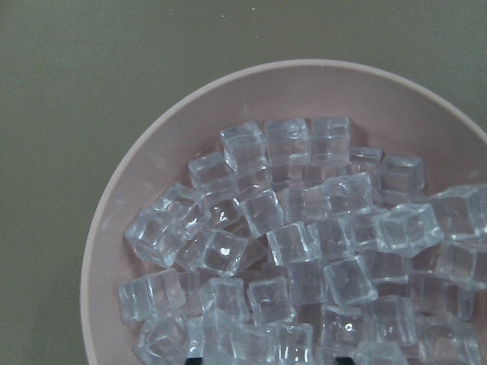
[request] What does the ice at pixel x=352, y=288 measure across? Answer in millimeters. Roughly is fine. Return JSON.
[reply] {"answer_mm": 21}
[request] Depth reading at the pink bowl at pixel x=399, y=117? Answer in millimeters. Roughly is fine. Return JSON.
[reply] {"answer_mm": 181}
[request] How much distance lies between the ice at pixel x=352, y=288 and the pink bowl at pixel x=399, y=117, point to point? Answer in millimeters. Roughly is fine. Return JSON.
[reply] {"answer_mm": 91}
